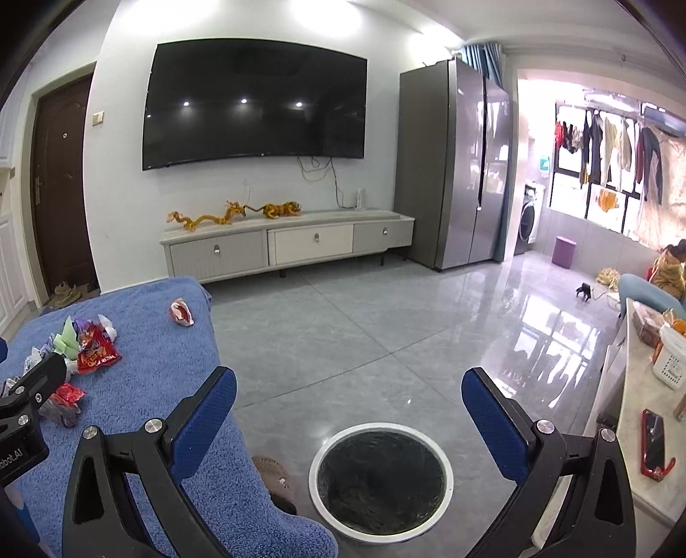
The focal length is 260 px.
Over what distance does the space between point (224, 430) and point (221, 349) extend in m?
0.926

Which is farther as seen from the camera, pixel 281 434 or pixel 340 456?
pixel 281 434

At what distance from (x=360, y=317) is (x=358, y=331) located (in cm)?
12.5

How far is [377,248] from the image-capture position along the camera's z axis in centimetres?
196.9

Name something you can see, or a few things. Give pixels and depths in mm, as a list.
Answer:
- brown slipper (274, 483): 484 mm
- round bin (381, 480): 489 mm

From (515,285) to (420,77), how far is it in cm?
190.2

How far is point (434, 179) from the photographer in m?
1.802

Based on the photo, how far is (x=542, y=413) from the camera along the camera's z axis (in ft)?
2.406

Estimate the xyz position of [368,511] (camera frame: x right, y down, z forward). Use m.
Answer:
(0.045, 0.499, 0.450)

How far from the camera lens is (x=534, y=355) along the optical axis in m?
1.062

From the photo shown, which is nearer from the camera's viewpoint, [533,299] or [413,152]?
[533,299]

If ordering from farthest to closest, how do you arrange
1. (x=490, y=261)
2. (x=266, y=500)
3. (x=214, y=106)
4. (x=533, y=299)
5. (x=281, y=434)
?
(x=490, y=261)
(x=533, y=299)
(x=214, y=106)
(x=281, y=434)
(x=266, y=500)

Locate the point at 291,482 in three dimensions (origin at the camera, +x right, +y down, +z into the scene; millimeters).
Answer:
(-152, 497, 551)

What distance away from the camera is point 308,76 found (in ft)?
4.373

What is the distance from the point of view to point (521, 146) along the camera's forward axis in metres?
1.929

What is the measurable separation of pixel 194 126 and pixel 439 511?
1.887m

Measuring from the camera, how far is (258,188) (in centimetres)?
158.4

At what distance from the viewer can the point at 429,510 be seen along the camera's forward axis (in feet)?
1.039
